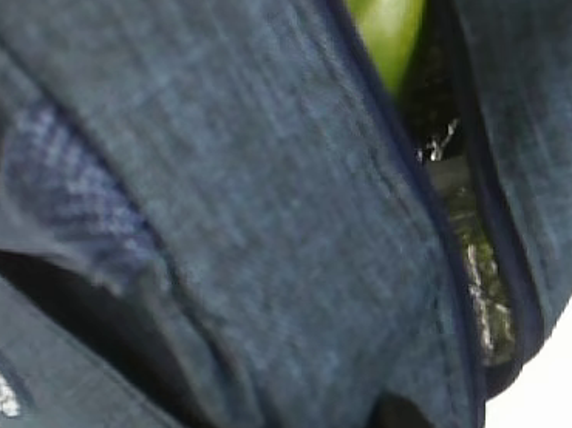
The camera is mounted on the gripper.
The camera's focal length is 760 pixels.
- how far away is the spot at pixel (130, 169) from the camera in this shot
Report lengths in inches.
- It's roughly 3.4 in from the lens.
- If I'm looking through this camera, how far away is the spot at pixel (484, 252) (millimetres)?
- Roughly 144 mm from the viewpoint.
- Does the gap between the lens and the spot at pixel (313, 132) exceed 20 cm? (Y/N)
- N
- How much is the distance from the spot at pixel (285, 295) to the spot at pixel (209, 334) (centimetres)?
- 1.1 cm
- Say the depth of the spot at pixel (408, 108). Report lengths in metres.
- The depth is 0.177 m.
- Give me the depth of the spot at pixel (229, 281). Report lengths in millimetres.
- Roughly 91 mm.
